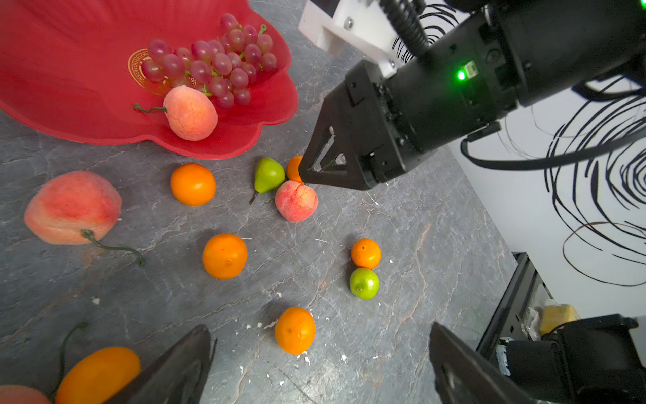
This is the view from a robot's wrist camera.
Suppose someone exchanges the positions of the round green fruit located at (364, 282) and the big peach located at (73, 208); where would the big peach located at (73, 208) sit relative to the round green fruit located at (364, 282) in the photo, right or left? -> right
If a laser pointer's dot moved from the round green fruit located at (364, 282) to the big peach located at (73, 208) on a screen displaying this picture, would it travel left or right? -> left
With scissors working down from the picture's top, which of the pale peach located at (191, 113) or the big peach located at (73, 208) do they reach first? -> the pale peach
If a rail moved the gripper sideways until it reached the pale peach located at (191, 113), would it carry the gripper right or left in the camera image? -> left
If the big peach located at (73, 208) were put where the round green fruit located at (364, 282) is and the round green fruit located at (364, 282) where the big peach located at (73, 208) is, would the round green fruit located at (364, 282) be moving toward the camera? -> yes
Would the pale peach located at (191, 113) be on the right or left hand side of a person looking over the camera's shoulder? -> left
